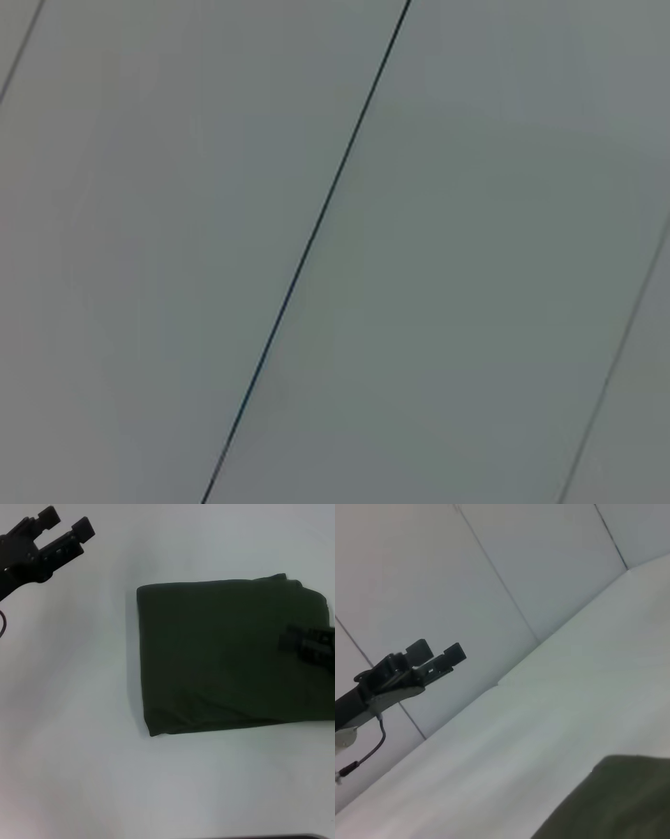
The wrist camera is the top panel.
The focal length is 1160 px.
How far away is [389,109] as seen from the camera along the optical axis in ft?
4.241

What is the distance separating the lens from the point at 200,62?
3.801 ft

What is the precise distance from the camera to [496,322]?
1.122 metres

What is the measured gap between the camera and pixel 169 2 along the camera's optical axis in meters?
1.124

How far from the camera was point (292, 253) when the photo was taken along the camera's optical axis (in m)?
1.279

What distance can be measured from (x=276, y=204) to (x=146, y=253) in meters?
0.169

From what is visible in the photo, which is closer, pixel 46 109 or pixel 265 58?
pixel 46 109

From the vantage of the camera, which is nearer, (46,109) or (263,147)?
(46,109)

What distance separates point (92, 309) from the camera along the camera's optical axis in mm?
1114

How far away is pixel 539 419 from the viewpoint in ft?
3.473

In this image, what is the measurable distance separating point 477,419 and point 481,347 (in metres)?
0.071

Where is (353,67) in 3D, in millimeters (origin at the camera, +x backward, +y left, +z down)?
(-1296, -20, -200)

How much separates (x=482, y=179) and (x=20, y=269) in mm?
462

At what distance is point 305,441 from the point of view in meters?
1.204

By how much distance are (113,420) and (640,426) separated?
0.507m

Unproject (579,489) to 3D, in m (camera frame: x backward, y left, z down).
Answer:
(-1.011, -0.214, 0.208)

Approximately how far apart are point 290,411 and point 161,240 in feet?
0.751

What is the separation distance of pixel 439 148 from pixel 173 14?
0.306 meters

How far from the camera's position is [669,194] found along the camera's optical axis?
1.063 metres

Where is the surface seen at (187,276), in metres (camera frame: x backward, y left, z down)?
(-1.187, 0.151, 0.025)
